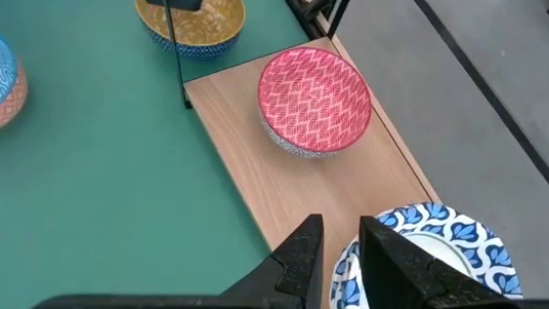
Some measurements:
Getting the fingertips onto the red bowl at x=314, y=96 requires moving 0.5 centimeters to the left, 0.2 centimeters up and 28.9 centimeters forward.
